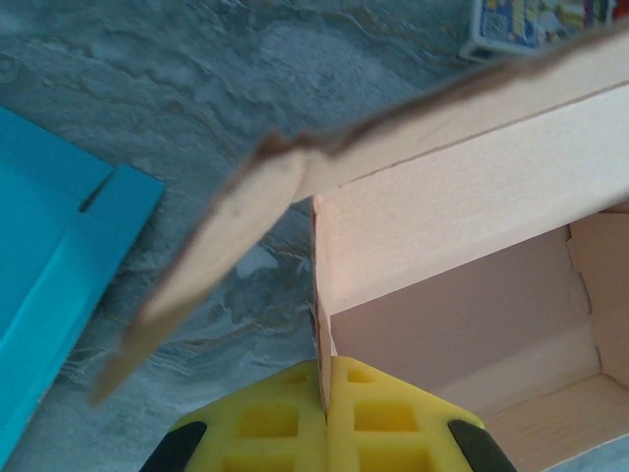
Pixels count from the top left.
(1) What is the true 3D distance from the spot at pixel (232,421) to the spot at pixel (271,303)? Roughly is fine.
Solution: roughly 143 mm
(2) What is the true 3D distance from the spot at pixel (324,401) to the spot at pixel (190,19)? Roughly is fine.
Solution: roughly 214 mm
(3) What is the true 3D distance from the spot at pixel (319,81) to the spot at pixel (505,337)? Roughly is fine.
Solution: roughly 175 mm
(4) In terms of distance from the camera, does the spot at pixel (232,421) exceed the spot at pixel (505,337)? (Y/N)
Solution: N
